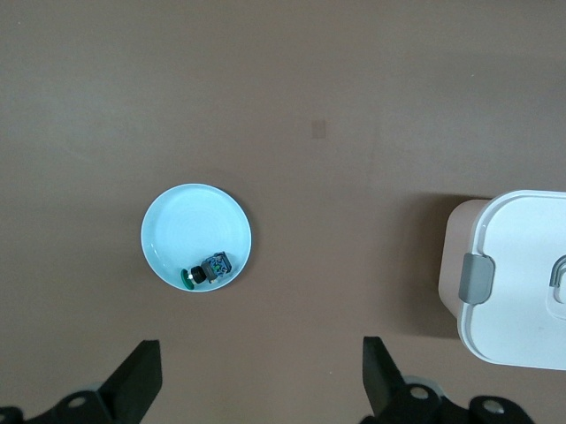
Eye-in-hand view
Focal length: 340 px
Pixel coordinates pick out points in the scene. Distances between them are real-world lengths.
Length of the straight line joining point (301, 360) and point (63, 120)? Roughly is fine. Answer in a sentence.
distance from point (301, 360) to point (63, 120) is roughly 58 cm
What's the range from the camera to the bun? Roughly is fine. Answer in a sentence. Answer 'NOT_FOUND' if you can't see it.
NOT_FOUND
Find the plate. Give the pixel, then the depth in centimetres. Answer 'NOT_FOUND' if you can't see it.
(191, 222), 58 cm
